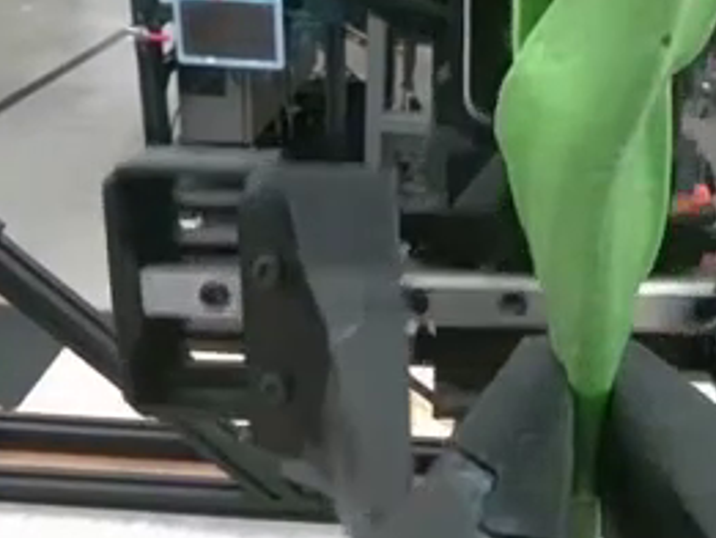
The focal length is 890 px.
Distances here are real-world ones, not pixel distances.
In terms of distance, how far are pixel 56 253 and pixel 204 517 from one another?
7.390 ft

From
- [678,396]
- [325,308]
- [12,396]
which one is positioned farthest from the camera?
[12,396]

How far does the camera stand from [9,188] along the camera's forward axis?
122.58 inches

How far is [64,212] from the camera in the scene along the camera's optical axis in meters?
2.956

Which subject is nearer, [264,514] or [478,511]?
[478,511]

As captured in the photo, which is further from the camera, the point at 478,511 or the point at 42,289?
the point at 42,289

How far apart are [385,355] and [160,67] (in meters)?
2.683

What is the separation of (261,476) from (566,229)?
1.759 ft

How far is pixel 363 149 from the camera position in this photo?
113.00 inches

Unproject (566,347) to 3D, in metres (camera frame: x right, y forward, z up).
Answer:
(0.021, 0.088, -0.008)

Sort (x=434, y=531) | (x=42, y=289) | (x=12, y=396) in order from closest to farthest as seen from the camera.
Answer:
(x=434, y=531), (x=42, y=289), (x=12, y=396)

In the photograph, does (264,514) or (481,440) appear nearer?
(481,440)

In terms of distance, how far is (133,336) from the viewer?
18.1cm

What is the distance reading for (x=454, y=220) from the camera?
0.180m

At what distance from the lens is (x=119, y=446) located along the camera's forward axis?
0.656 m

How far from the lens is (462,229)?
0.180m

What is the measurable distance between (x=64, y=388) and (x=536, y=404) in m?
0.693

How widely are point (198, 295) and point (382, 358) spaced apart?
0.050 m

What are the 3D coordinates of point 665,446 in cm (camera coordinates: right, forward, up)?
(2.7, 7.4, -1.5)

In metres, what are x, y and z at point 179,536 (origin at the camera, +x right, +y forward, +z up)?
(-0.109, 0.598, -0.169)

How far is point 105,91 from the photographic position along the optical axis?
3.957 m

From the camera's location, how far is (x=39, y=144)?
343.5 cm

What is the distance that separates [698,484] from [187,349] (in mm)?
127
